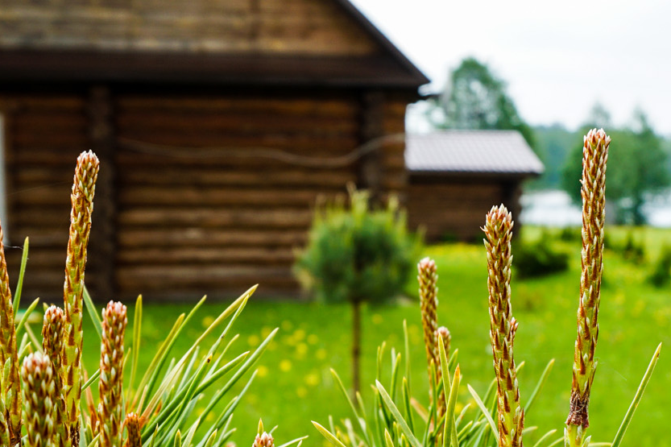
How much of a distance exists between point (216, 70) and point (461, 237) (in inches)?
398

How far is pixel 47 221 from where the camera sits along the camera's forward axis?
931 centimetres

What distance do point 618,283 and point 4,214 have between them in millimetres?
7861

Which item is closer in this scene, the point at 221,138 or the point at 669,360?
the point at 669,360

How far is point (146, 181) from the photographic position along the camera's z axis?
949 cm

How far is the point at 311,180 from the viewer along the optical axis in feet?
31.7

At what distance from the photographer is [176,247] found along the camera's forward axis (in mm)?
9680

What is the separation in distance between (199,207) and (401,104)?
8.00 ft

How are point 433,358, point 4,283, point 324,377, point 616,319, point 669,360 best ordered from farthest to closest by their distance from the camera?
point 616,319
point 669,360
point 324,377
point 433,358
point 4,283

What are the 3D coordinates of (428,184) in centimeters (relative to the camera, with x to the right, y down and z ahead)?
(206, -82, 1940)

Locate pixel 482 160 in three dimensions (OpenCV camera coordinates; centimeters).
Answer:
(346, -142, 2077)

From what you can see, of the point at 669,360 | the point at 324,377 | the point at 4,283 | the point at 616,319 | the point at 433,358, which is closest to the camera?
the point at 4,283

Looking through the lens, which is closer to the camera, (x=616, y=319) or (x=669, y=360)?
(x=669, y=360)

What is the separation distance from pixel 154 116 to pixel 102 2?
1.22 metres

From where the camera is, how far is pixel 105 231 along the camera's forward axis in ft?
30.3

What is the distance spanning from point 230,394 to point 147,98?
29.8 ft

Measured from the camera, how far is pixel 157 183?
951 centimetres

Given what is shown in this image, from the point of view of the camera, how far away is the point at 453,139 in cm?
2309

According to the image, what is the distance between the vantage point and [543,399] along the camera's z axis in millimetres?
5411

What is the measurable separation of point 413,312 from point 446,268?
505 millimetres

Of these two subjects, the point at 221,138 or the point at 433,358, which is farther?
the point at 221,138

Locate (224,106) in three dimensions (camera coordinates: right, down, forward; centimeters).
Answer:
(-115, -119, 955)

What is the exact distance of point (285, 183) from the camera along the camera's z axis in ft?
31.7
